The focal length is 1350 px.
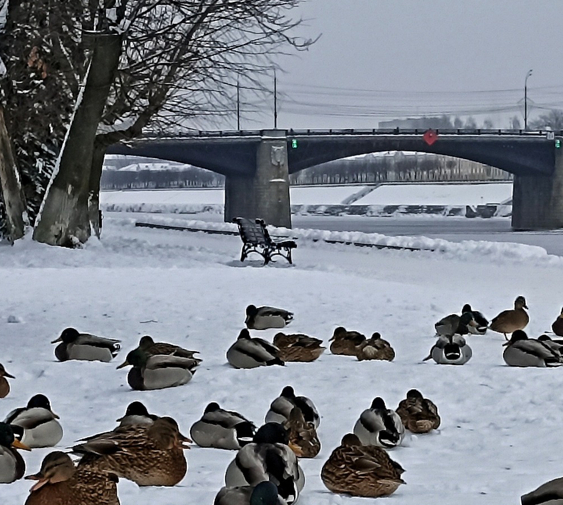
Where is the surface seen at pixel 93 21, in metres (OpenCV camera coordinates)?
(-3.16, -3.90, 22.98)

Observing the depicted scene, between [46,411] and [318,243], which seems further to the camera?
[318,243]

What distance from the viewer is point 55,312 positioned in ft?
49.8

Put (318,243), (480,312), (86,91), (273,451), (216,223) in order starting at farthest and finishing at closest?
(216,223) → (318,243) → (86,91) → (480,312) → (273,451)

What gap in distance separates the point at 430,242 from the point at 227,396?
2289 cm

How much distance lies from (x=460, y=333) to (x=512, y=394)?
221 centimetres

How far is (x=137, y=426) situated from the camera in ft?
24.0

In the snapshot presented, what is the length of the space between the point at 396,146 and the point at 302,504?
62.5 m

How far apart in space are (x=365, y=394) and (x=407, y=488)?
2993mm

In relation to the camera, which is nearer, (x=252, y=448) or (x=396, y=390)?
(x=252, y=448)

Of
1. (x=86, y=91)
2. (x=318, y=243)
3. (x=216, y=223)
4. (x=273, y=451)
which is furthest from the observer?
(x=216, y=223)

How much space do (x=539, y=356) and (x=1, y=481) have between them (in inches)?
214

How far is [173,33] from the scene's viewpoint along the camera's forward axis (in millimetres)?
25351

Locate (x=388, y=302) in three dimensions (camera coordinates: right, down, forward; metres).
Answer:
(1.31, 0.61, 16.45)

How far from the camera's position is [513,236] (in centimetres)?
5325

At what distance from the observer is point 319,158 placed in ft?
224

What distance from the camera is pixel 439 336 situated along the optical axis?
40.0 feet

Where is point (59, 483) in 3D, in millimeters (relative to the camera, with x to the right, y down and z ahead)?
(-966, 1008, 5904)

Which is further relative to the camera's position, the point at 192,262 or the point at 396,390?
the point at 192,262

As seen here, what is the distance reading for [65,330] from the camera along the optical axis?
39.5 feet

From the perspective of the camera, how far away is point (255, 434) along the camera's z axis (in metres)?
6.88

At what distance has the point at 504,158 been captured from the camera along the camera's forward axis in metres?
67.7

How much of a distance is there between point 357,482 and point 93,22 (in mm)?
17423
